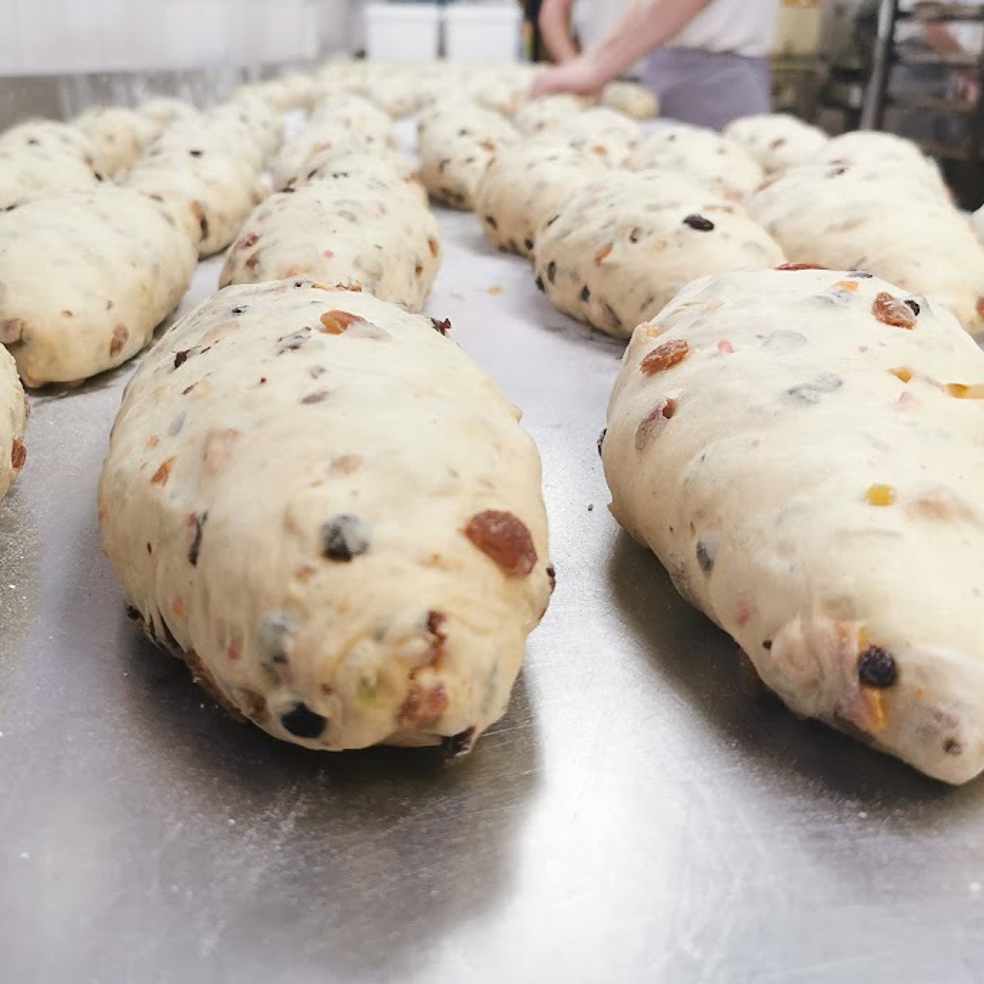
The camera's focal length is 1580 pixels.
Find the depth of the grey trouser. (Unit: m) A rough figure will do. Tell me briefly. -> Its depth is about 3.5 m.
